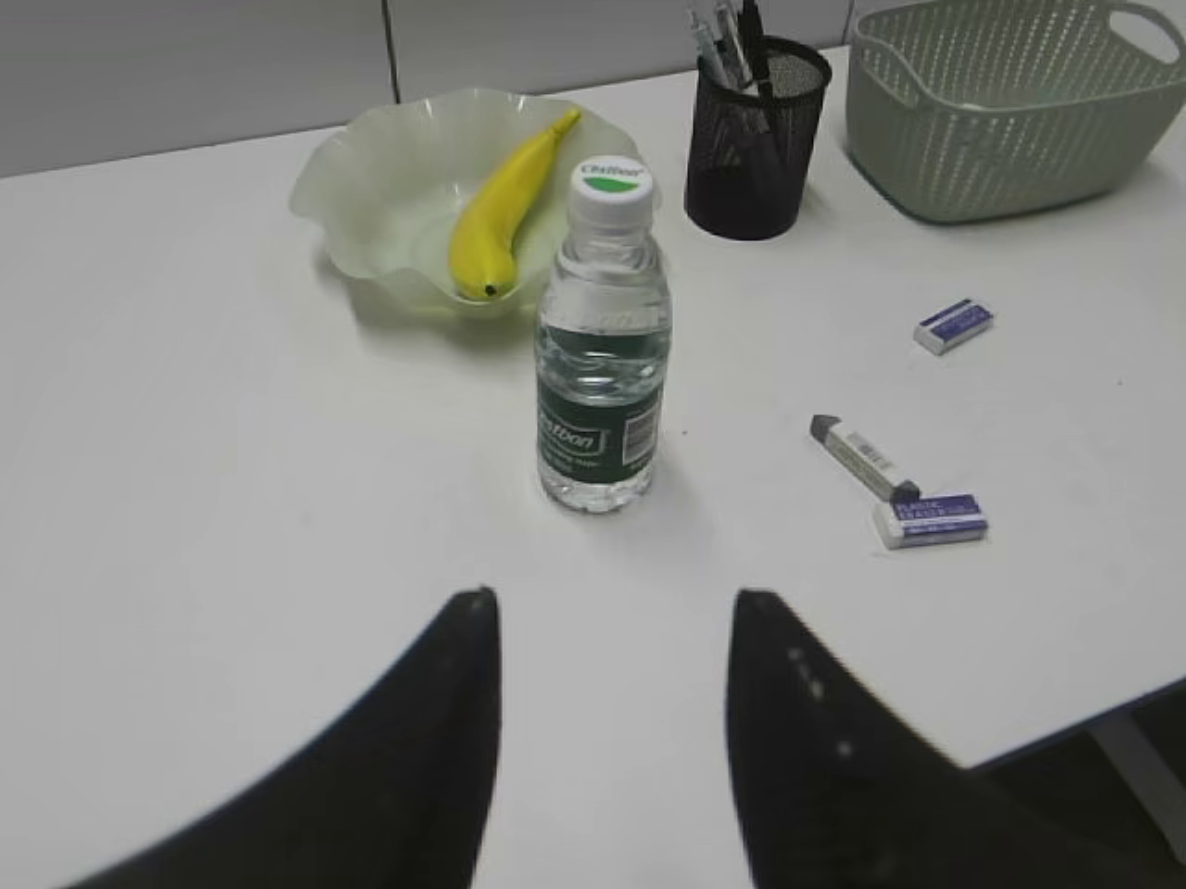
Prompt: How much is the width of the bottle?
Response: 5.7 centimeters

Prompt: Estimate the distance from the camera to the bottle.
Response: 36.5 centimeters

